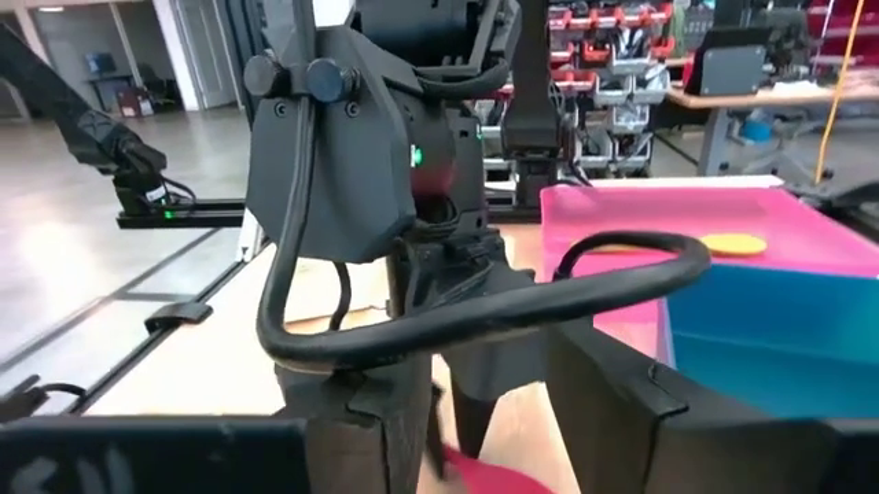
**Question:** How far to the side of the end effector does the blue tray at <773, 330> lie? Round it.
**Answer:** Right: 24 centimetres

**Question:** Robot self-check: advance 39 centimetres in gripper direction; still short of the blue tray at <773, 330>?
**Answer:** No

